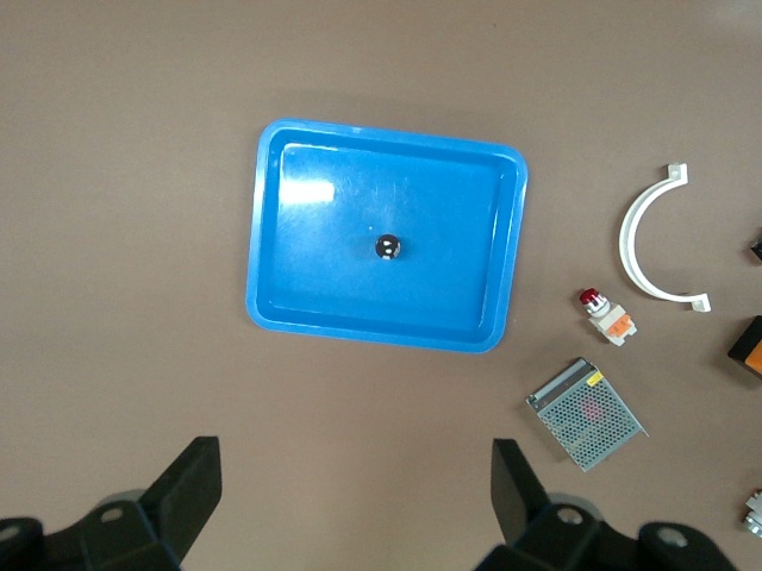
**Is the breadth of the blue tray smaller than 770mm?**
Yes.

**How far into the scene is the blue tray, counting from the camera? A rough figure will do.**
597mm.

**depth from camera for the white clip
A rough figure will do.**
588mm.

